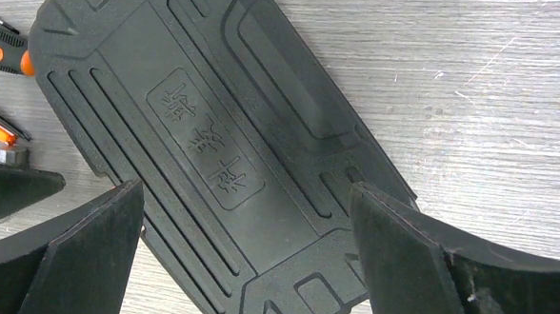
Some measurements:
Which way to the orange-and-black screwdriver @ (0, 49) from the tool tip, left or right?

left

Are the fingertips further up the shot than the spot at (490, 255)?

yes

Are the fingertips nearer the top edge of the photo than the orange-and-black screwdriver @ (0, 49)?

no

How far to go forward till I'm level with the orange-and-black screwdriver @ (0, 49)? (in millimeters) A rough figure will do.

143

